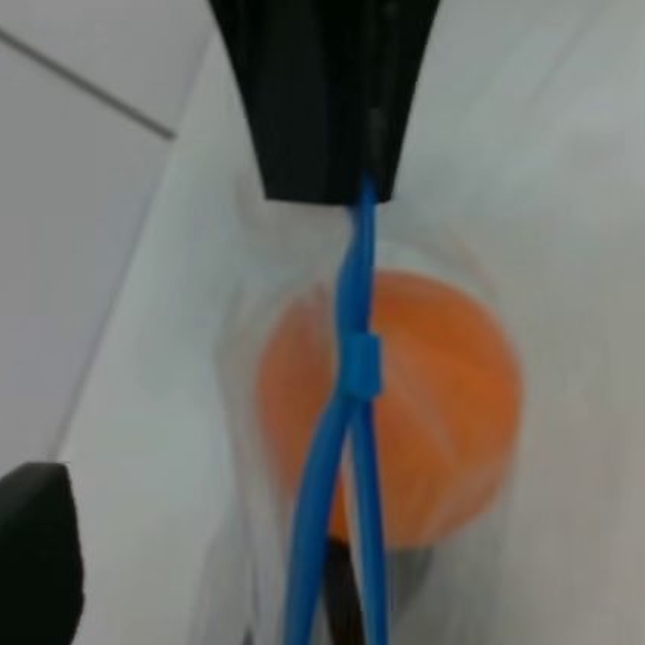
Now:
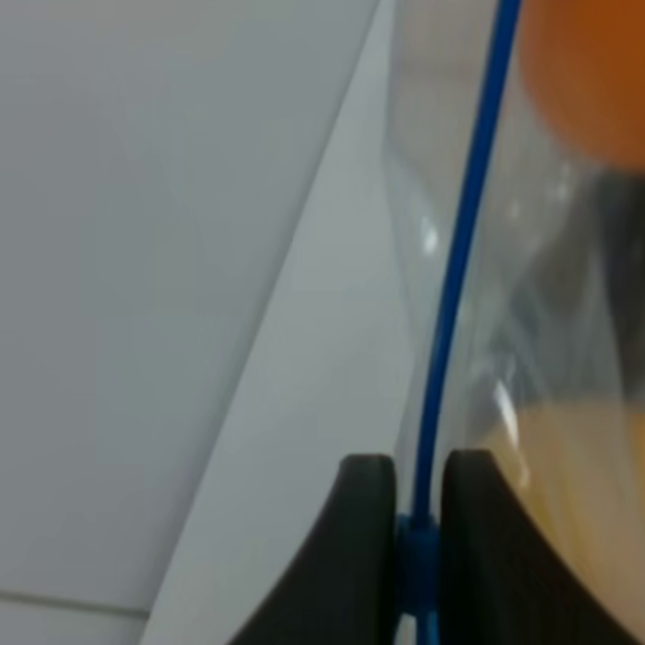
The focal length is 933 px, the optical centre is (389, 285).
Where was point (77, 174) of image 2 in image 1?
out of view
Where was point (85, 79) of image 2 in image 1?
out of view
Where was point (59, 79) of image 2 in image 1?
out of view
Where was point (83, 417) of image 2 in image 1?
out of view
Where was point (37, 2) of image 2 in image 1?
out of view
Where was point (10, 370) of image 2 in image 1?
out of view
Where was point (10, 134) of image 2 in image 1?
out of view
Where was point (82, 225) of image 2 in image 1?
out of view
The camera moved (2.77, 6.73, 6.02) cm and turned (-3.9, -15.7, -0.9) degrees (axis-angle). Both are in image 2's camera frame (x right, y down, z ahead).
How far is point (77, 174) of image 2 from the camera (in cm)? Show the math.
Match in image 1: out of view, so can't triangulate
Depth by eye: about 45.4 cm
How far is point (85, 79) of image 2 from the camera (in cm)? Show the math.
Match in image 1: out of view, so can't triangulate
Depth by eye: about 45.3 cm
